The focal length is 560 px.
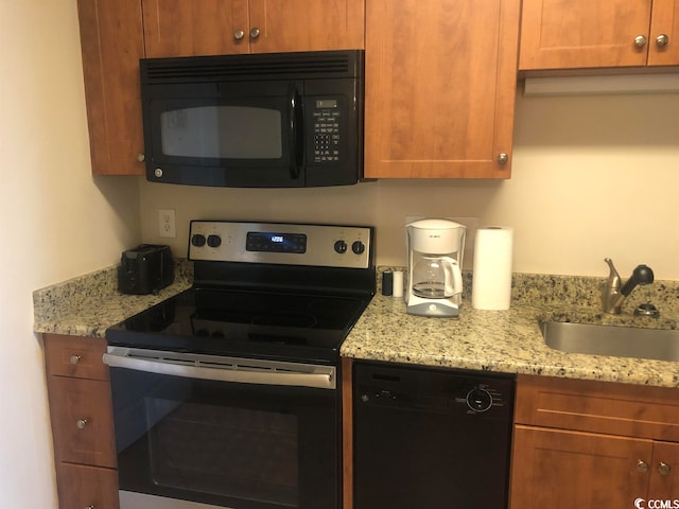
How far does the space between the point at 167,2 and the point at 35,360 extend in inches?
47.8

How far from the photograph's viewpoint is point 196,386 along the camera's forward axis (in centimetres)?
164

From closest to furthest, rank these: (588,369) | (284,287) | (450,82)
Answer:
(588,369)
(450,82)
(284,287)

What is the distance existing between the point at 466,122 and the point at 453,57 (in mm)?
190

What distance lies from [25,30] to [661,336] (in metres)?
2.20

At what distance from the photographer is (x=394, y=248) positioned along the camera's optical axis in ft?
6.83

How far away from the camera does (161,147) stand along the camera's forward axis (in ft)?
6.07

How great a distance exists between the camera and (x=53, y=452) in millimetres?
1856

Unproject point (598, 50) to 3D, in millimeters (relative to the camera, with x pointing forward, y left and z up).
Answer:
(1539, -715, 563)

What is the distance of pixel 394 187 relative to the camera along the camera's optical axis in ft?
6.72

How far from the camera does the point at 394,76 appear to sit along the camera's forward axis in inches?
66.2

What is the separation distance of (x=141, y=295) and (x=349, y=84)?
1.09 m

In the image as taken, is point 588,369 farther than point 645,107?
No

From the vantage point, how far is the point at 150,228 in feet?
7.52

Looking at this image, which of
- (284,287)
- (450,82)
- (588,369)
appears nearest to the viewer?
(588,369)

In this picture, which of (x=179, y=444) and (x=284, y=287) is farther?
(x=284, y=287)

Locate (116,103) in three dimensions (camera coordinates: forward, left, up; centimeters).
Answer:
(190, 76, 51)

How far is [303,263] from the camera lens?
209 cm

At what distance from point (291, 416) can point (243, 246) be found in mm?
788

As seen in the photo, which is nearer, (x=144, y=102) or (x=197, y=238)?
(x=144, y=102)

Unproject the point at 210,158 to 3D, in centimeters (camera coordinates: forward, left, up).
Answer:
(181, 42, 31)

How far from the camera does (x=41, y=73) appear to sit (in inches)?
68.1

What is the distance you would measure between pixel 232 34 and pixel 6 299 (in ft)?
3.45
